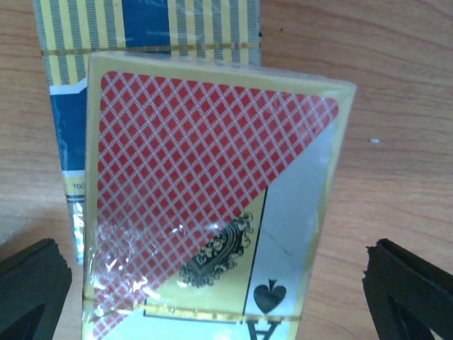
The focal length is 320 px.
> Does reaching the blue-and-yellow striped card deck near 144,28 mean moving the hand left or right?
left
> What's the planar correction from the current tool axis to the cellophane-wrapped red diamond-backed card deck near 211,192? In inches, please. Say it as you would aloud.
zero inches left; one inch up
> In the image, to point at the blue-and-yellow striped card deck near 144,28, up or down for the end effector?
up
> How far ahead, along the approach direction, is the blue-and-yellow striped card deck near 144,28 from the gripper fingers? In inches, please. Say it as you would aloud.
one inch
